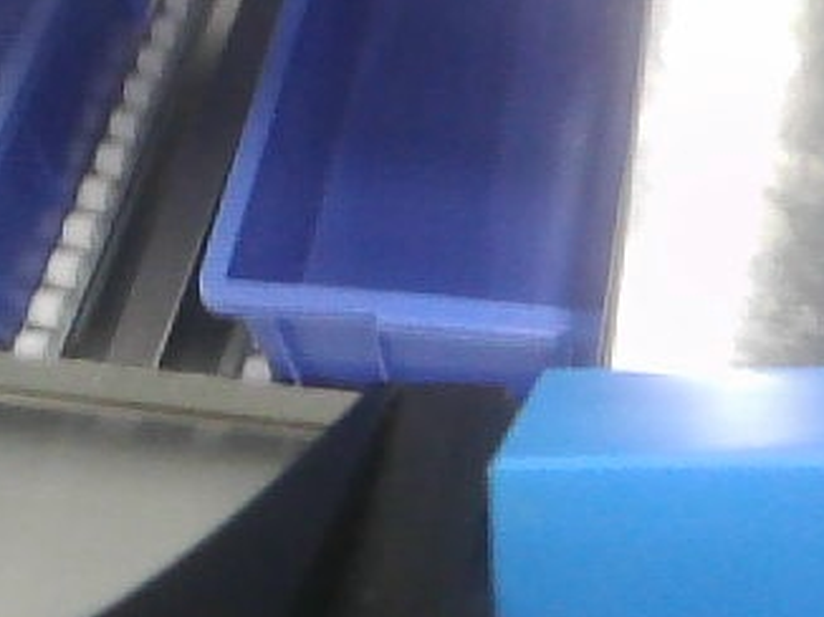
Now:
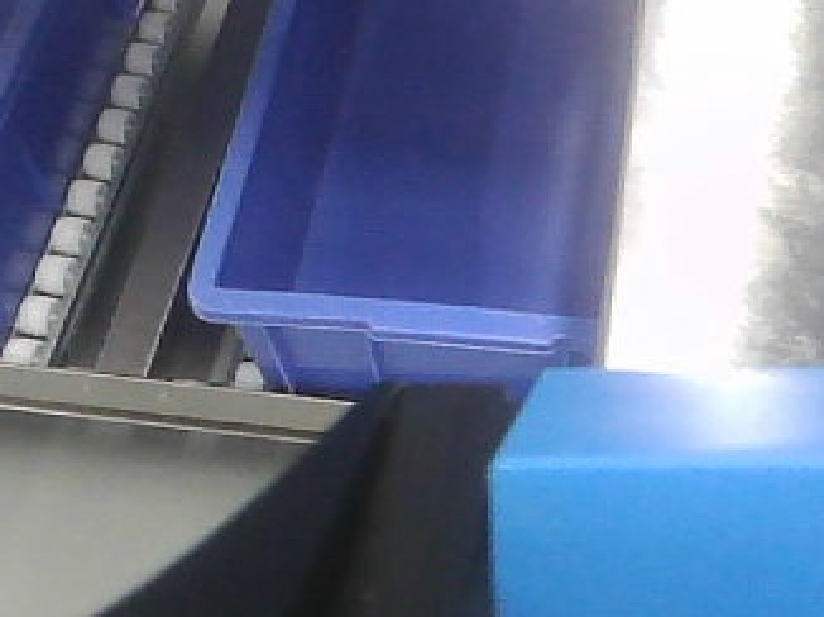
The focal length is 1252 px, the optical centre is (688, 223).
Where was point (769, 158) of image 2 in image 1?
[773, 139]
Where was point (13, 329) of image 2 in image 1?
[25, 322]
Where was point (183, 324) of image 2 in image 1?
[193, 317]
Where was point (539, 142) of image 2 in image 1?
[543, 144]
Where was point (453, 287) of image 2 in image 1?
[458, 284]
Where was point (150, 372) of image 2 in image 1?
[160, 365]
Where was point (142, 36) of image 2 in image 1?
[153, 40]
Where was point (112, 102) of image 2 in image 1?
[123, 103]
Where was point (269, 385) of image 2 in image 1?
[276, 378]
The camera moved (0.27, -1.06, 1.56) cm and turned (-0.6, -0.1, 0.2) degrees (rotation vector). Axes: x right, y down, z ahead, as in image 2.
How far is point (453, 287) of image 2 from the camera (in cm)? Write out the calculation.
Same point in image 1: (458, 284)
Lens distortion: small
Corrected for the turn = (458, 284) rotated by (0.6, 0.1, -0.2) degrees = (461, 272)
Shift in y = 272 - 287 = -15 px
Pixels from centre = 272 - 223 = 49 px
Depth = (focal length * move down - pixels from centre * move ahead) / shift = (1252 * (-1.06) - 49 * 1.56) / (-15) = (-1327.12 - 76.44) / (-15) = -1403.56 / (-15) = 93.6 cm
